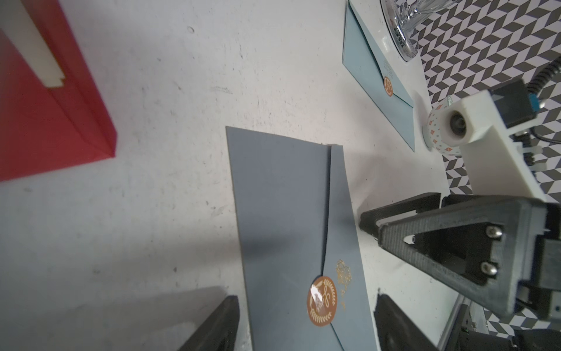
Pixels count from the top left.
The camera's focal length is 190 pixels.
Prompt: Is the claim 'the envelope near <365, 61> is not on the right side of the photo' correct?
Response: no

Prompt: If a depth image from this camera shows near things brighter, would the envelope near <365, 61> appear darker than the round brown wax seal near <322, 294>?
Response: yes

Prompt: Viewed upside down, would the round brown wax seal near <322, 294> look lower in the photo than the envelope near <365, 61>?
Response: no

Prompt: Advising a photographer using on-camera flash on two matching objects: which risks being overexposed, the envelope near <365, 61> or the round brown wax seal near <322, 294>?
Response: the round brown wax seal

